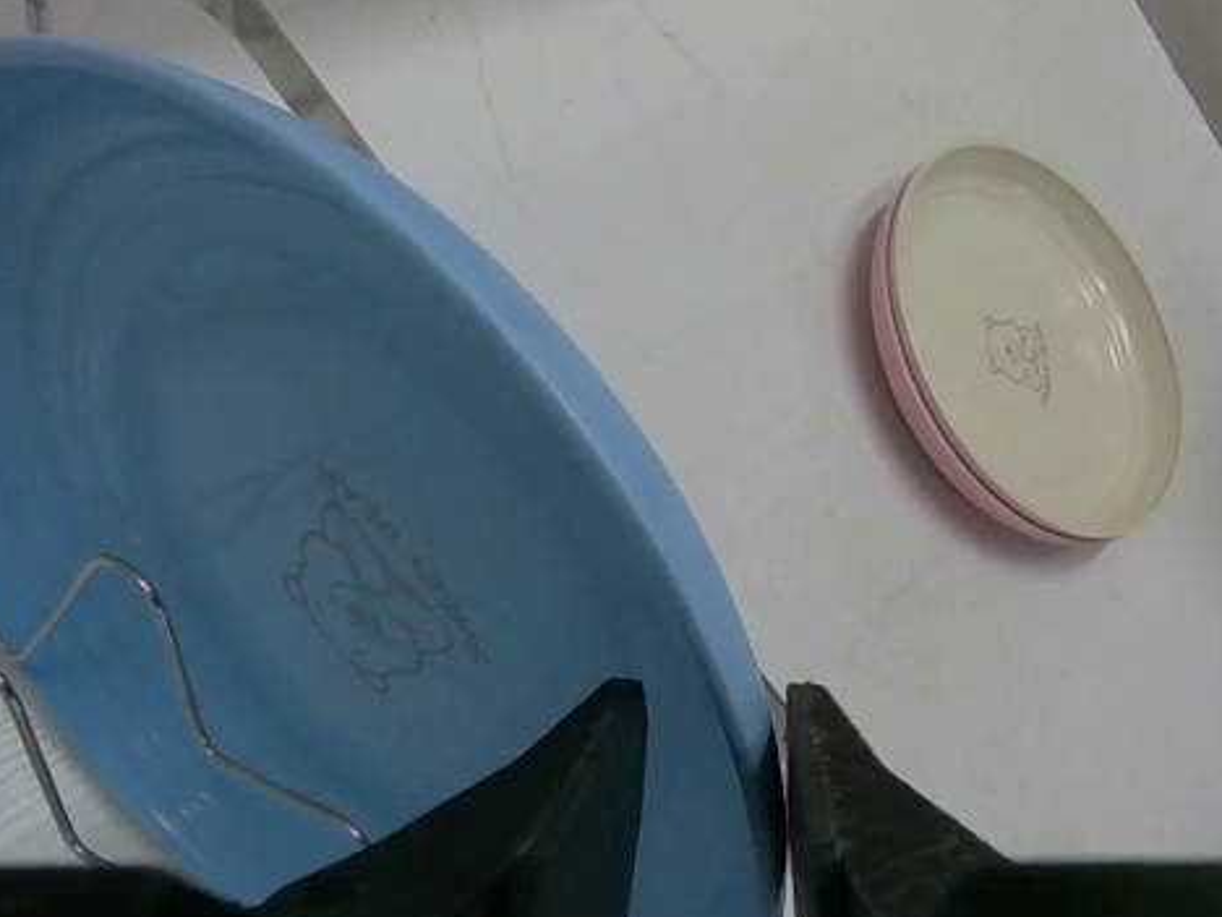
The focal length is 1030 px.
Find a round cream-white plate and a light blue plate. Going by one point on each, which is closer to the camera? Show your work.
Round cream-white plate: at (1032, 325), depth ~ 52.6 cm
Light blue plate: at (231, 369), depth ~ 16.9 cm
Depths: 16.9 < 52.6
Answer: light blue plate
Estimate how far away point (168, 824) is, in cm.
23.7
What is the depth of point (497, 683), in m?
0.183
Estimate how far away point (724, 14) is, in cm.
45.4
